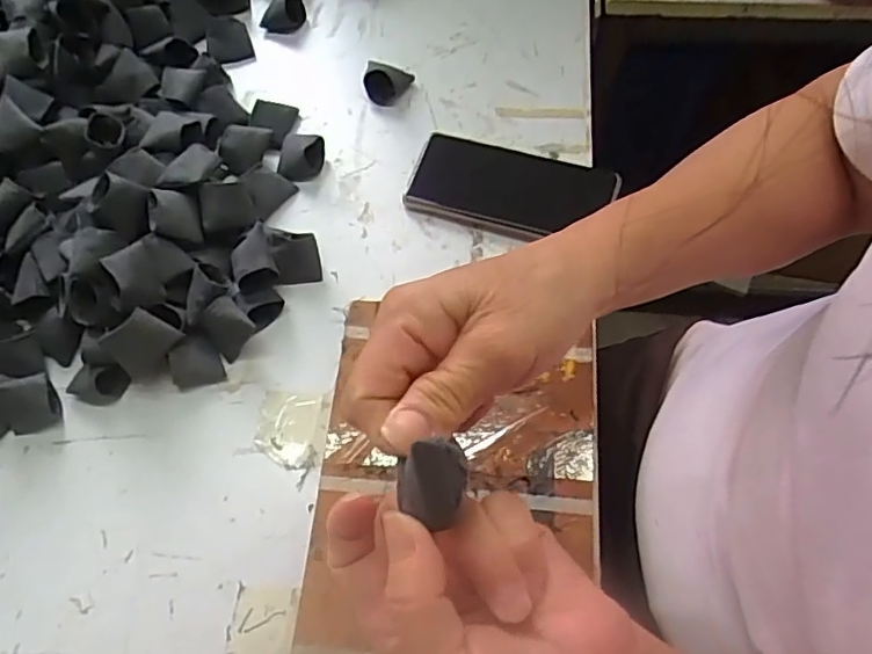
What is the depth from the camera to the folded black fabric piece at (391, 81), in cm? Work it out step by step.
Edges: (366, 69), (411, 85)
True size across the view ≈ 4.2 cm
Size in pixels = sqrt((411 - 366)^2 + (85 - 69)^2) = 48 px
Focal length ≈ 650 px
Distance from the camera = focal length * true size / size in pixels = 650 * 4.2 / 48 = 56.9 cm
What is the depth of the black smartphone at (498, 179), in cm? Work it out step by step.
Edges: (421, 154), (616, 197)
True size across the view ≈ 16.2 cm
Size in pixels = sqrt((616 - 421)^2 + (197 - 154)^2) = 200 px
Distance from the camera = focal length * true size / size in pixels = 650 * 16.2 / 200 = 52.6 cm
